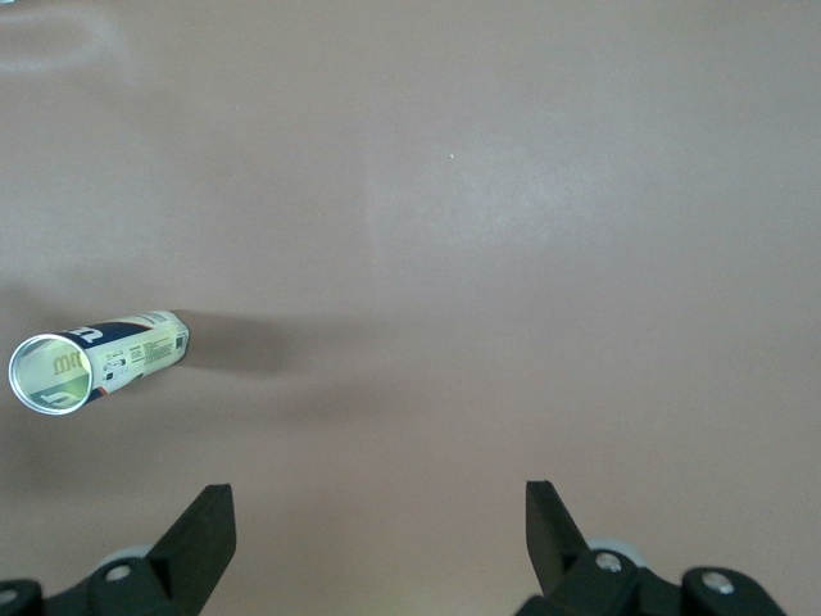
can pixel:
x=96, y=361
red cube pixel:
not in this picture
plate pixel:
no plate visible
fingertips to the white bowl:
no white bowl in view
